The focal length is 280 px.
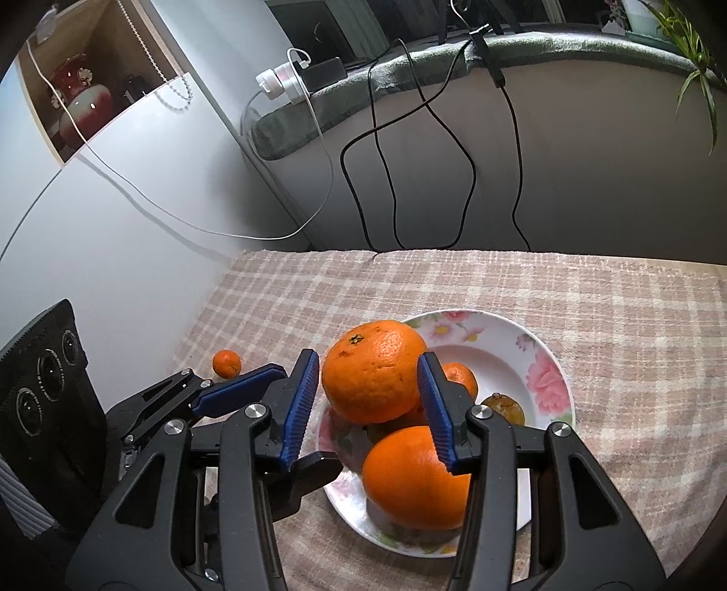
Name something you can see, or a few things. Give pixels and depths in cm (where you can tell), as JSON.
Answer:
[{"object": "brownish-green fruit", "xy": [504, 408]}, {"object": "floral plate", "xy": [546, 377], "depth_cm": 14.9}, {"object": "small tangerine", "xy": [226, 363], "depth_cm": 30.5}, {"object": "large orange", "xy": [374, 370], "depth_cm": 14.9}]

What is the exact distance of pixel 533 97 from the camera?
0.22 m

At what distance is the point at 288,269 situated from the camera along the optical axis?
1.353 ft

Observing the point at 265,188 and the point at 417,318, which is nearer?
the point at 417,318

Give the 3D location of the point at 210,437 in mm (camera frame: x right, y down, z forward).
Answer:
(-48, 46, 67)

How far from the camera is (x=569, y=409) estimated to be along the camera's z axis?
4.90 inches

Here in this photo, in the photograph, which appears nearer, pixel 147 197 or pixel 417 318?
pixel 417 318

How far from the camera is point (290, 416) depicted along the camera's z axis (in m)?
0.08

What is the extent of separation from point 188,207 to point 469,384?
0.52 m

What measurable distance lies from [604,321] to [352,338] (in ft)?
0.68

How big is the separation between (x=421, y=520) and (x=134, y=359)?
0.51 meters

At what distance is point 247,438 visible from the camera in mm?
64

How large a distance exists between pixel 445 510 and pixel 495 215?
38.9cm

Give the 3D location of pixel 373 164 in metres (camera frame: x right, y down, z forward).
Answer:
(0.012, -0.192, 0.410)

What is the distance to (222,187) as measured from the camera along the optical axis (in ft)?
1.60

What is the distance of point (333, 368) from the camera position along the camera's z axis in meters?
0.16

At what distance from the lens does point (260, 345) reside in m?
0.33

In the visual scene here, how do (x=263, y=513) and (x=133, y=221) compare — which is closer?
(x=263, y=513)
